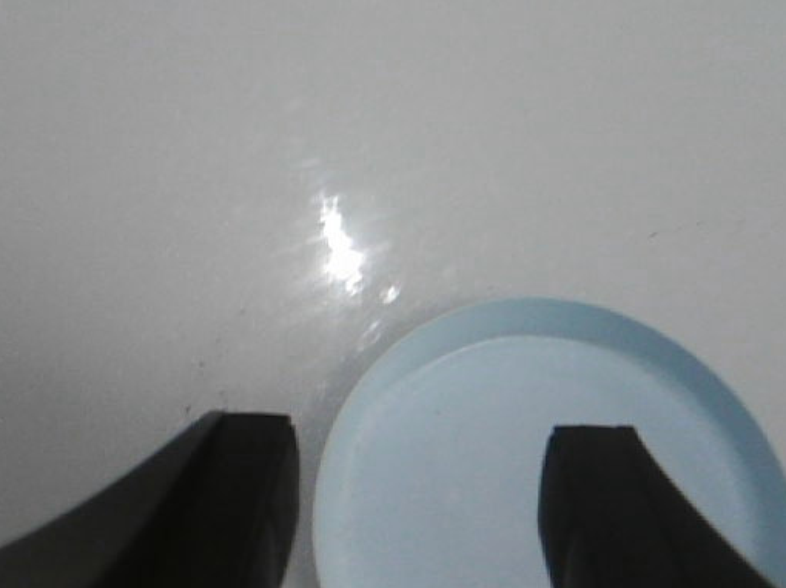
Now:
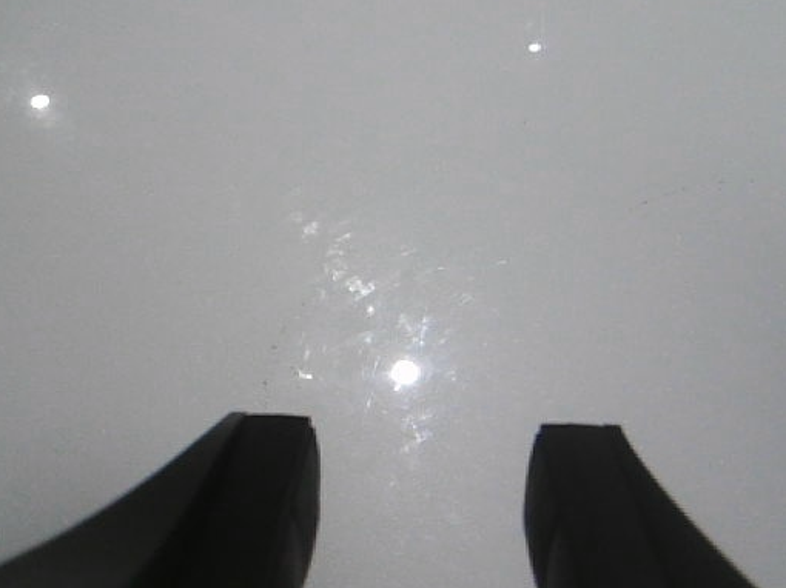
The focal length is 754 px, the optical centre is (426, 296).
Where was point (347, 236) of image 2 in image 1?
[309, 224]
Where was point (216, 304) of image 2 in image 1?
[142, 292]
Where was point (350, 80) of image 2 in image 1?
[333, 13]
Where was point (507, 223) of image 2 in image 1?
[499, 235]
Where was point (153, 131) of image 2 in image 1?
[83, 43]
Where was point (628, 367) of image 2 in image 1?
hidden
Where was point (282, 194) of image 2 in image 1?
[236, 156]
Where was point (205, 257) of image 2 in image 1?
[134, 227]
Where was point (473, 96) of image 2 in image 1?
[478, 58]
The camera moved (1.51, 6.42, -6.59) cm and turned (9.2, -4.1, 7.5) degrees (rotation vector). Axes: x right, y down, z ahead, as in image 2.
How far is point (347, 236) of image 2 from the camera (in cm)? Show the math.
Match in image 1: (309, 224)
Lens distortion: small
With the camera's turn undone = (309, 224) rotated by (-9.2, 4.1, -7.5) degrees = (363, 357)
Disparity in y = 357 - 236 = 121 px
Pixels from centre = 357 - 296 = 61 px
Depth = (focal length * move down - pixels from centre * move ahead) / disparity = (754 * 6.42 - 61 * (-6.59)) / 121 = (4840.68 - (-401.99)) / 121 = 5242.67 / 121 = 43.3 cm
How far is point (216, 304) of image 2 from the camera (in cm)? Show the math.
Match in image 1: (142, 292)
Lens distortion: small
With the camera's turn undone = (142, 292) rotated by (-9.2, 4.1, -7.5) degrees = (208, 446)
Disparity in y = 446 - 304 = 142 px
Pixels from centre = 446 - 296 = 150 px
Depth = (focal length * move down - pixels from centre * move ahead) / disparity = (754 * 6.42 - 150 * (-6.59)) / 142 = (4840.68 - (-988.5)) / 142 = 5829.18 / 142 = 41.1 cm
